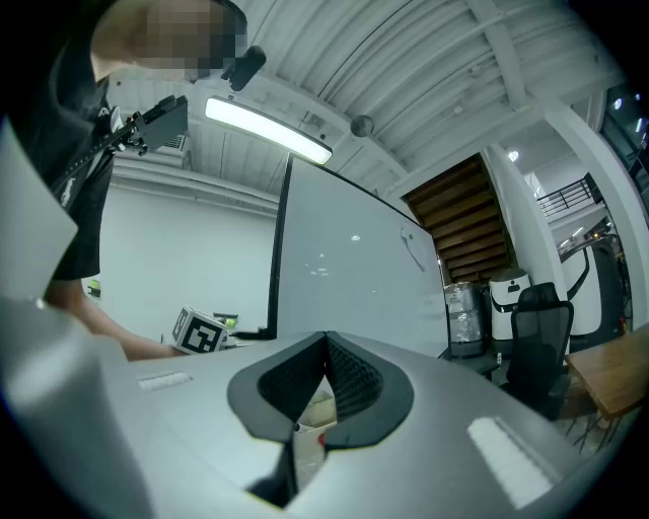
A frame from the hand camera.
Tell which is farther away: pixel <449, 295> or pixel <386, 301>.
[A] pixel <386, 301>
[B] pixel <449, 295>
B
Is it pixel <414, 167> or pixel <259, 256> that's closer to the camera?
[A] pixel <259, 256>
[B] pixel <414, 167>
B
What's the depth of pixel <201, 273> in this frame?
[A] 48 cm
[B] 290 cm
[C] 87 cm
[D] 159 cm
D
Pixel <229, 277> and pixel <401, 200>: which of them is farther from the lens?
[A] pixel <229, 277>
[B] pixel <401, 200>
B
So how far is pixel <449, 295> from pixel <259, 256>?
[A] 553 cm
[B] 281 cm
B
